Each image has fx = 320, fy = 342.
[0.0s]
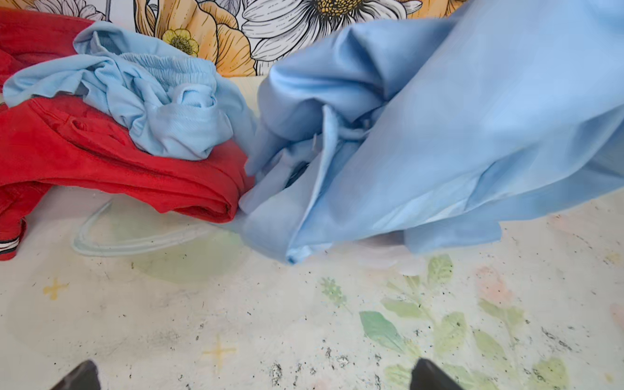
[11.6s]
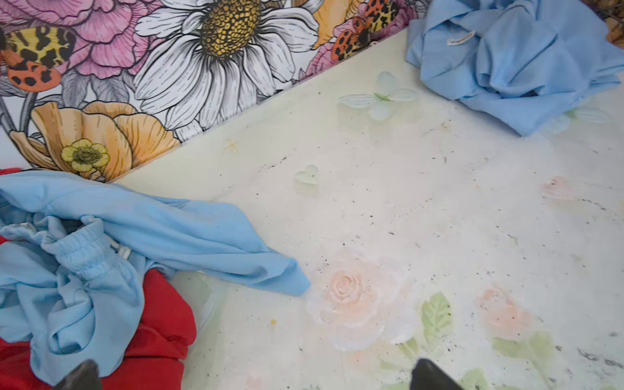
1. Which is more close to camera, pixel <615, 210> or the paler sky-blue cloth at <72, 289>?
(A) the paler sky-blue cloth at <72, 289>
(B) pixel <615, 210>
A
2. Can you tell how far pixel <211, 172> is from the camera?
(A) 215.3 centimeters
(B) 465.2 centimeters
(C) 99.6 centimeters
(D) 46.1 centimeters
D
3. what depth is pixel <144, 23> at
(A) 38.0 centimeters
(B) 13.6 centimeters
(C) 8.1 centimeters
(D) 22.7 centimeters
A
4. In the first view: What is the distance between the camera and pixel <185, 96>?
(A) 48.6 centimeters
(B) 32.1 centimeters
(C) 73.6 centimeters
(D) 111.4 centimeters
B
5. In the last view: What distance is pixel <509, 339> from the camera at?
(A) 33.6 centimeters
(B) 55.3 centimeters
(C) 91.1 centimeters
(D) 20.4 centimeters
A
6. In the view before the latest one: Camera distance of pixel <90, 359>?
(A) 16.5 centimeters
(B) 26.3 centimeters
B
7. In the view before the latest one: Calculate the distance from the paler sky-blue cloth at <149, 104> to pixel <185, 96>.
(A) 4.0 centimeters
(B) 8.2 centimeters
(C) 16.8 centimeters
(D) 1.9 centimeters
A
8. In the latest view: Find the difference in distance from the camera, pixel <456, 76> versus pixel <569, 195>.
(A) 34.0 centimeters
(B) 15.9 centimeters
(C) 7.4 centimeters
C
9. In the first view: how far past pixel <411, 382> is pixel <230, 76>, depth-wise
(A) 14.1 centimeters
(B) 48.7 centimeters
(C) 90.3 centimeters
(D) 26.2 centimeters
B
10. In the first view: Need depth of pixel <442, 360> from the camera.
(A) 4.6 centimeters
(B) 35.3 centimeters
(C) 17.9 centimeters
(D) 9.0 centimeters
B
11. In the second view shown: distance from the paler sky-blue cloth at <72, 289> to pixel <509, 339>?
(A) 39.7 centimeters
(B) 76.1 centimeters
A
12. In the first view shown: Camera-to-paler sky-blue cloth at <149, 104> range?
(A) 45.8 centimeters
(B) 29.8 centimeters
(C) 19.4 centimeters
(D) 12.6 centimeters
B
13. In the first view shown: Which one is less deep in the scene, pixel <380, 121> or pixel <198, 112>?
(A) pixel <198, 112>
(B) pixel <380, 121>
B
